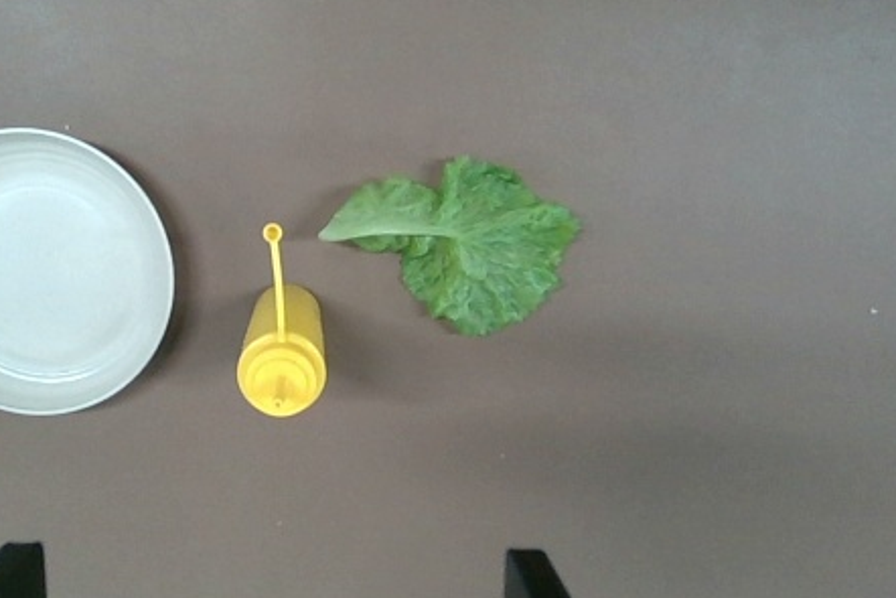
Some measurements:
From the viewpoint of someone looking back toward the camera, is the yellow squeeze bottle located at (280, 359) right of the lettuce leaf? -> Yes
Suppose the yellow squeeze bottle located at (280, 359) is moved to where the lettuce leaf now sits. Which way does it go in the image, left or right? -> Right
